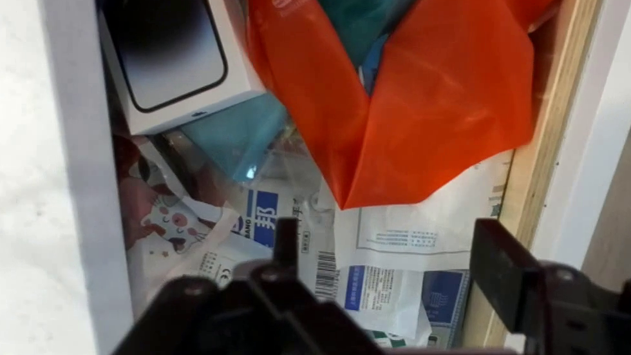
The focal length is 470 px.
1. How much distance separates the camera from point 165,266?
36.8 centimetres.
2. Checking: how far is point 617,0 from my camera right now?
25.3 centimetres.
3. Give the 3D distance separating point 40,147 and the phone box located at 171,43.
12.2 centimetres.
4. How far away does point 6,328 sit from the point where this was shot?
26.4 centimetres.
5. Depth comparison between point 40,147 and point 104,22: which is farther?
Point 104,22.
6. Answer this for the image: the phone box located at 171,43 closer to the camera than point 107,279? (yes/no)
No.
